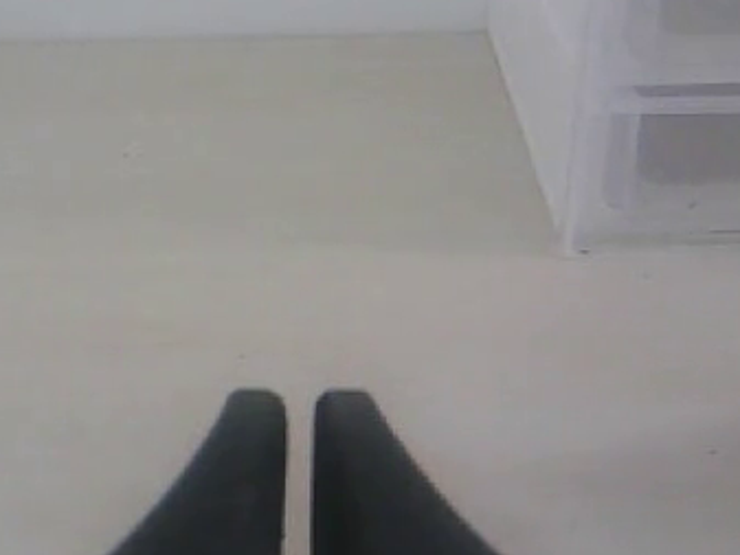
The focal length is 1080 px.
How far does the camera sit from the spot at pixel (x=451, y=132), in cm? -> 57.5 centimetres
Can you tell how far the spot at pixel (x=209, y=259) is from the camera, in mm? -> 480 millimetres
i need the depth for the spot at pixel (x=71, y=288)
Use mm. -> 464 millimetres
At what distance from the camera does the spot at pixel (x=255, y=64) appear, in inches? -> 25.6 inches
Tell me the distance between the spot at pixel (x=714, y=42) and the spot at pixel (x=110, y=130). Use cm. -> 31.3 centimetres
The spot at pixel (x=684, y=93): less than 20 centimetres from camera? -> No
